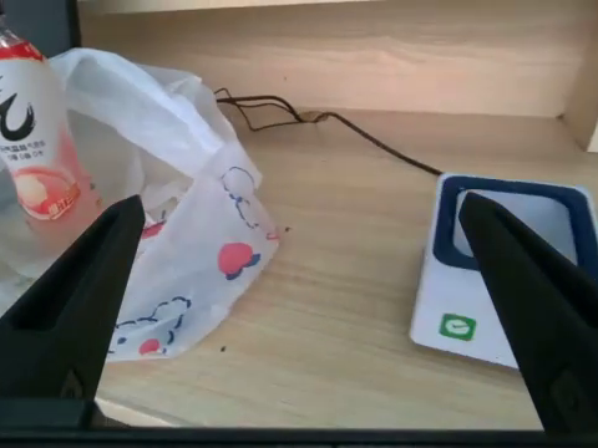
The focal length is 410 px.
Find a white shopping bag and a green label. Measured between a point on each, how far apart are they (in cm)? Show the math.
White shopping bag: at (161, 153), depth ≈ 37.5 cm
Green label: at (457, 325), depth ≈ 23.4 cm
Difference across the image ≈ 24.5 cm
Depth difference = 37.5 - 23.4 = 14.1 cm
Straight-line distance = √(difference across the image² + depth difference²) = √(24.5² + 14.1²) = 28.3 cm
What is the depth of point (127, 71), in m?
0.36
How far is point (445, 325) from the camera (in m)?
0.24
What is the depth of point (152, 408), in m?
0.25
